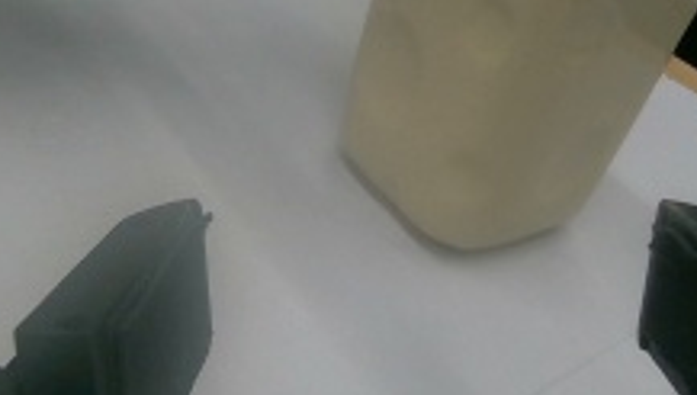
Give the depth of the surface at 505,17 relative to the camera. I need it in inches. I'd estimate 7.4 in.
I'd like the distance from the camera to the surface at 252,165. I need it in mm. Looks like 257 mm.
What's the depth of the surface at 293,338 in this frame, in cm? The surface at 293,338 sits about 19.7 cm away.
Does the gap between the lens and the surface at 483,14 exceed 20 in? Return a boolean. false
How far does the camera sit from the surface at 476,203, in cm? Its depth is about 22.2 cm.
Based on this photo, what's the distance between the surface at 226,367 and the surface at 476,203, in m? I get 0.093 m.
